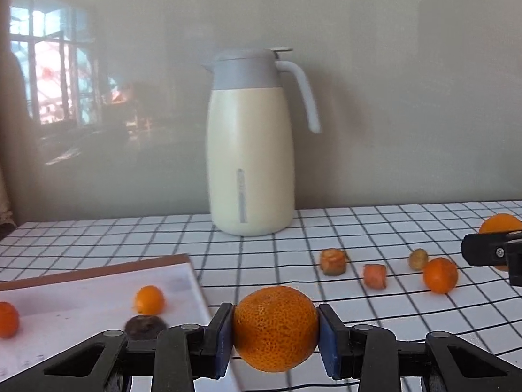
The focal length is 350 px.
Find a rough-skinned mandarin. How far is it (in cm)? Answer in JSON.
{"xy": [275, 328], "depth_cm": 12.7}
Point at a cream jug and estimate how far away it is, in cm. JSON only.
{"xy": [251, 147], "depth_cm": 48.9}
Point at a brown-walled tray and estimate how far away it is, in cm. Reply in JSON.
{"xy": [66, 278], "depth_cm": 34.1}
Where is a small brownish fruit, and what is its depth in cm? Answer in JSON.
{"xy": [418, 259], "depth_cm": 41.7}
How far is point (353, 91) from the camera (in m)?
0.60
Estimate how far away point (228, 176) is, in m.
0.50
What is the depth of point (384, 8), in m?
0.54
